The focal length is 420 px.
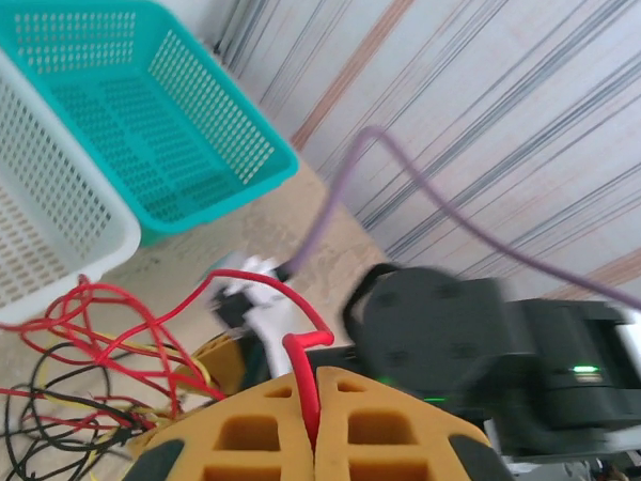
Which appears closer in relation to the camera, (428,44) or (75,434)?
(75,434)

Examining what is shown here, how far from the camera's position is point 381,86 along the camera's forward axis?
0.72 m

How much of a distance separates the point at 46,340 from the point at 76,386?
0.06 m

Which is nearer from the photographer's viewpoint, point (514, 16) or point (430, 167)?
point (514, 16)

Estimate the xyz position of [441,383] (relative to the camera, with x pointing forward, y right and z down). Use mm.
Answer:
(165, 48, 56)

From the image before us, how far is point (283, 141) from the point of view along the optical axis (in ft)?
1.98

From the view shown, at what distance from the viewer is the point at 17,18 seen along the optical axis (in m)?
0.48

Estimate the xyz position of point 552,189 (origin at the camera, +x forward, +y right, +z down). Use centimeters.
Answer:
(63.6, 35.2, -7.7)

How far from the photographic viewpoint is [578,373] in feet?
0.70

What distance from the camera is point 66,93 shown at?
56.2cm

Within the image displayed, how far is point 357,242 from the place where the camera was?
2.449 feet

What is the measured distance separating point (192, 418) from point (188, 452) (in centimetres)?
1.0

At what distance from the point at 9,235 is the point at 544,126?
0.70m

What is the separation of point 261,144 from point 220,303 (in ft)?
1.40

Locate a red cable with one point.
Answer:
[294,341]

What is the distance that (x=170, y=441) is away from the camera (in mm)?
63

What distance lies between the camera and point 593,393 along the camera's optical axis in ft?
0.68

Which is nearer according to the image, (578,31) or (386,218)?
(578,31)
